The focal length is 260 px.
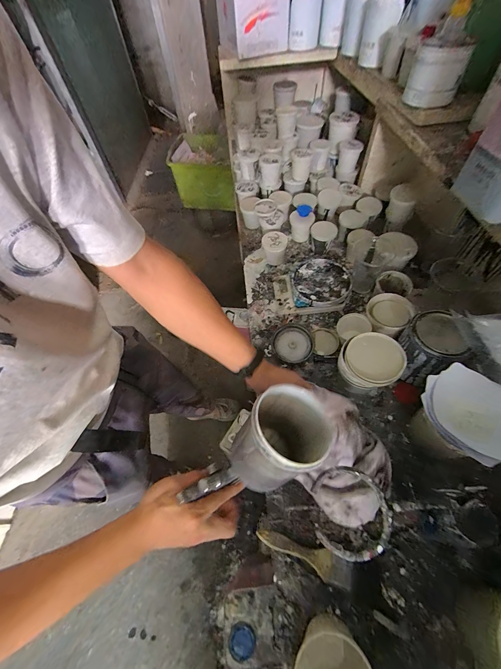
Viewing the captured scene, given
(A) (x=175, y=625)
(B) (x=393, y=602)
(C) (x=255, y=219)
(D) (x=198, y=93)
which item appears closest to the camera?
(B) (x=393, y=602)

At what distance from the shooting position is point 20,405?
9.17 inches

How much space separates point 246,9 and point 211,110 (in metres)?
0.807

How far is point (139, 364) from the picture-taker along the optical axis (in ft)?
1.925

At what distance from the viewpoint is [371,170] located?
0.839m

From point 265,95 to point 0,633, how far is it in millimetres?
1471

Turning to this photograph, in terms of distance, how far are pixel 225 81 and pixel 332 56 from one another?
1.251 feet

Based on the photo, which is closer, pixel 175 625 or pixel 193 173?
pixel 175 625

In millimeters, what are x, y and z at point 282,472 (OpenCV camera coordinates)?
(33, 145, 275)

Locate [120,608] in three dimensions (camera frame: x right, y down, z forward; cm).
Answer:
(-46.1, 96.9, 93.1)

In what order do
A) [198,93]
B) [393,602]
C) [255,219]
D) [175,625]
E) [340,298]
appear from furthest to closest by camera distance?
[198,93]
[175,625]
[255,219]
[340,298]
[393,602]

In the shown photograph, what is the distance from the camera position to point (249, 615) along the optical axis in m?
0.519

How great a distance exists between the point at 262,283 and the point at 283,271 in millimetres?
73

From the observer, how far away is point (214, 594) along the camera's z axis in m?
0.918

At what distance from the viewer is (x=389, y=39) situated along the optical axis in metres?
0.630

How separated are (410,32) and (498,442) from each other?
84.0cm

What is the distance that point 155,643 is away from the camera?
0.869 meters

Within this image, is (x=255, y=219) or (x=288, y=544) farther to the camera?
(x=255, y=219)

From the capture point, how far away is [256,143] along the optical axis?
0.846 metres

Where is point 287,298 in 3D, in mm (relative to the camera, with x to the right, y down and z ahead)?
(97, -96, 695)

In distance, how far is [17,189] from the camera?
191mm

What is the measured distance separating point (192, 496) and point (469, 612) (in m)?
0.429
